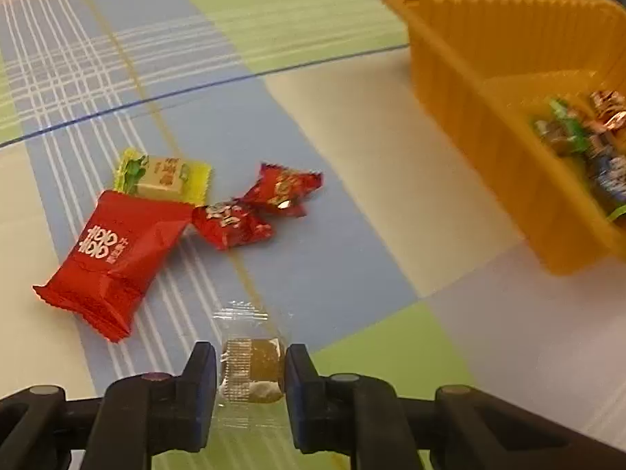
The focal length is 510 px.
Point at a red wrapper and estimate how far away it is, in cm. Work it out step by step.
Position in the image: (122, 246)
Edges: (79, 314), (148, 199)
Apparent size = √((148 − 79)² + (314 − 199)²) = 134 px
Real size ≈ 5.6 cm
Depth = focal length × real size ÷ apparent size = 510 × 5.6 ÷ 134 = 21.3 cm
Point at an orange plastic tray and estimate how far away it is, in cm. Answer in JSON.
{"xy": [492, 57], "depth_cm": 33.0}
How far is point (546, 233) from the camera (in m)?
0.228
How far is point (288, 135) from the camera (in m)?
0.285
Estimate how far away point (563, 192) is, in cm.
19.0
